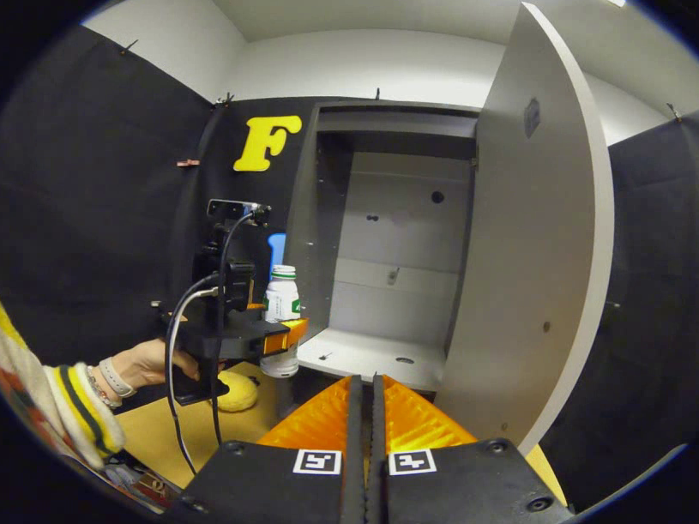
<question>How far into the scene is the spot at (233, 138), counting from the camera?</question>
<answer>About 1.000 m.</answer>
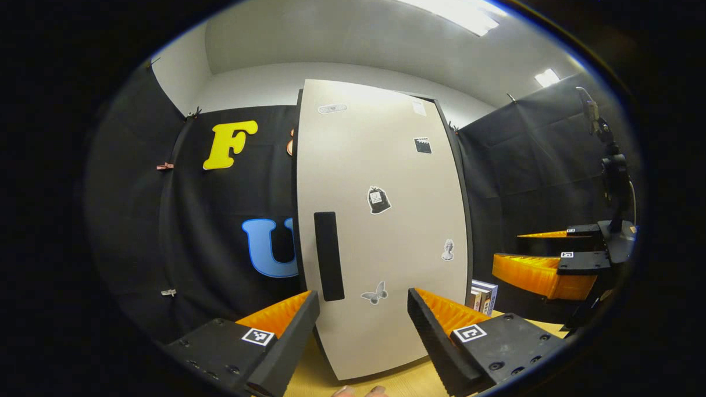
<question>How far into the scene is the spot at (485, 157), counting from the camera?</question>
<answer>About 1.046 m.</answer>
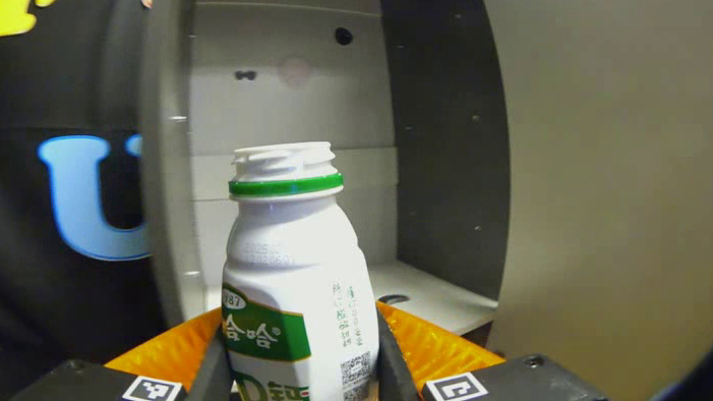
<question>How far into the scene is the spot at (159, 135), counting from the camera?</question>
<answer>About 0.170 m.</answer>
